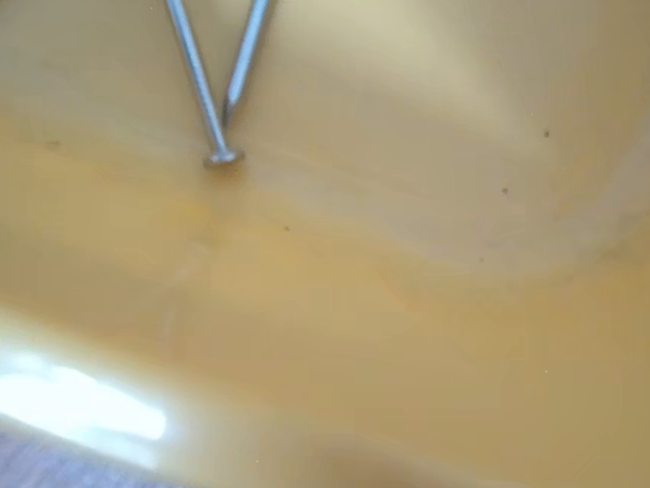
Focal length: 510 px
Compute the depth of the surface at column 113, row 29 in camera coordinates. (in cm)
8.9 cm
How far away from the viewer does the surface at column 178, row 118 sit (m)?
0.089 m
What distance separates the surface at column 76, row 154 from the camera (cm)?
8.8 cm
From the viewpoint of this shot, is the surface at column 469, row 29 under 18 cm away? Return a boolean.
true
